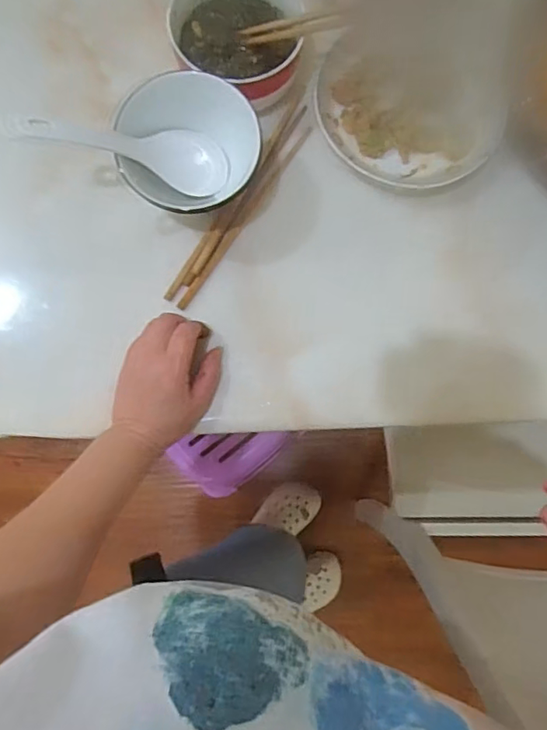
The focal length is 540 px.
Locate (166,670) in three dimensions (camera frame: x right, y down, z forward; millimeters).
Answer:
(-43, 123, 225)

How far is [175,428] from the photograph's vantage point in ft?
1.60

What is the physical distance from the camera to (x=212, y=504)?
129.2cm

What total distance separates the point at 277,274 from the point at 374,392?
15.5 centimetres

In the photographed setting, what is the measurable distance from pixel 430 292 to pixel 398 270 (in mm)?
40

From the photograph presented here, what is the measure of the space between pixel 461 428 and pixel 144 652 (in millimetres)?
690

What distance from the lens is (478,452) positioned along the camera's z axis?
32.10 inches

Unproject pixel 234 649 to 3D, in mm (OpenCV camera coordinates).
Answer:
(-17, 127, 248)

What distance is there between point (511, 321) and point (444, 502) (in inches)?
14.56

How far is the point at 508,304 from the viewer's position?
1.830 ft

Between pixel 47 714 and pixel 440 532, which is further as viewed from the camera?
pixel 440 532

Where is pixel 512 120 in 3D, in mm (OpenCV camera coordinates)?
(251, -256, 545)

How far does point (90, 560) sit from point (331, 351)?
0.28 m

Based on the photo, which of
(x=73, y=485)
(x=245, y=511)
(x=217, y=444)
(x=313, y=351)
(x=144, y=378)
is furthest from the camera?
(x=245, y=511)

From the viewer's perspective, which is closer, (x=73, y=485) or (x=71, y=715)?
(x=71, y=715)

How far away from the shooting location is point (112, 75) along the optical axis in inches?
22.59

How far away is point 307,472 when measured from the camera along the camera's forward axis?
4.387ft

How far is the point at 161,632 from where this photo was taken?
0.796 ft

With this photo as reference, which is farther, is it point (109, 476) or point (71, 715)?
point (109, 476)

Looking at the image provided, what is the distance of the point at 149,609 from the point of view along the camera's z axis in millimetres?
255

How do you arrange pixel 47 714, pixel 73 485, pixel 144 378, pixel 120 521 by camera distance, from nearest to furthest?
1. pixel 47 714
2. pixel 73 485
3. pixel 144 378
4. pixel 120 521

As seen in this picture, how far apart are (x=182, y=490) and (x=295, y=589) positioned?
543 mm

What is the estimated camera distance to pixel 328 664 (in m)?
0.27
